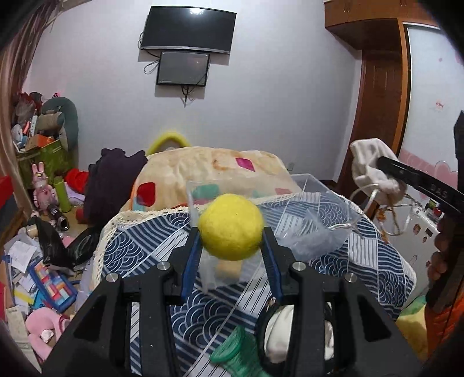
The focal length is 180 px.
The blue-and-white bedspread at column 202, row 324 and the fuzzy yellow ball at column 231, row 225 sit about 153 millimetres from each other.
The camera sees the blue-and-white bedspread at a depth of 164 millimetres.
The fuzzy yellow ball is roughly 42 millimetres across.
